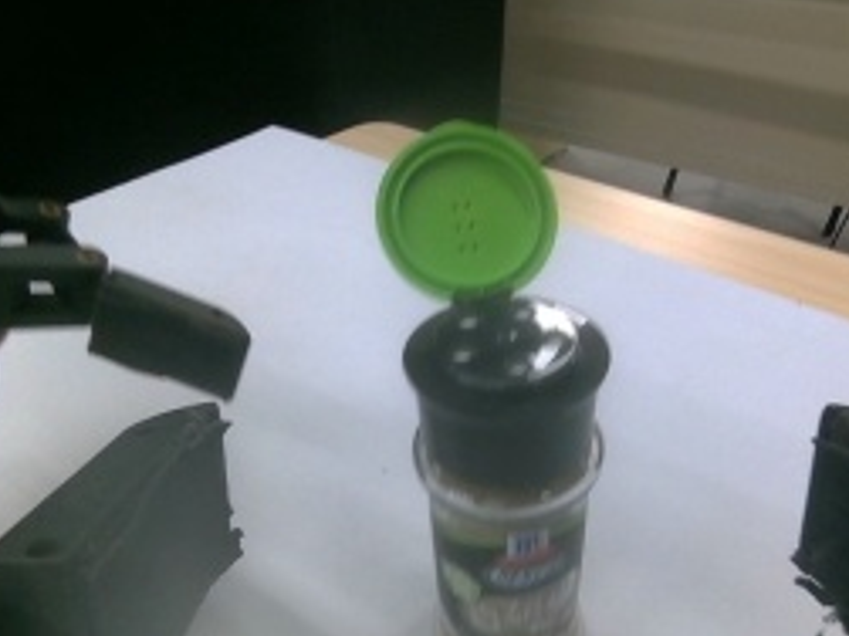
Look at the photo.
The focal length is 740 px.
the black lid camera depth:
142 millimeters
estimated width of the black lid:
32 millimeters
